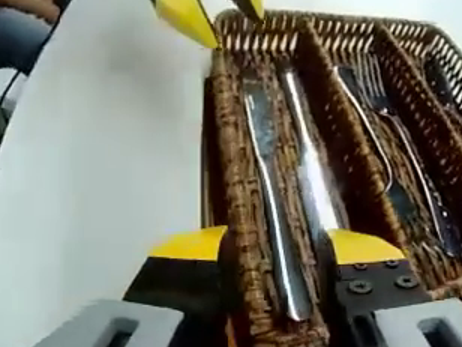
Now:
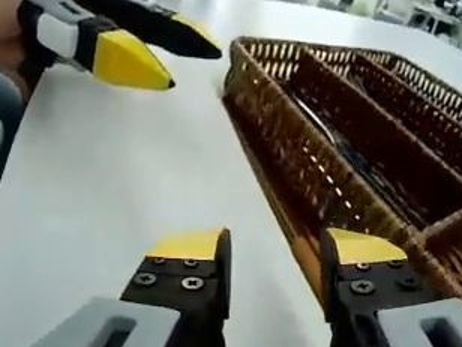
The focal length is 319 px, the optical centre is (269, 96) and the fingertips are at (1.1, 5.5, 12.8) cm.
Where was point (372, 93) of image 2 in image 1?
[387, 85]
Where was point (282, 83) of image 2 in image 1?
[282, 61]
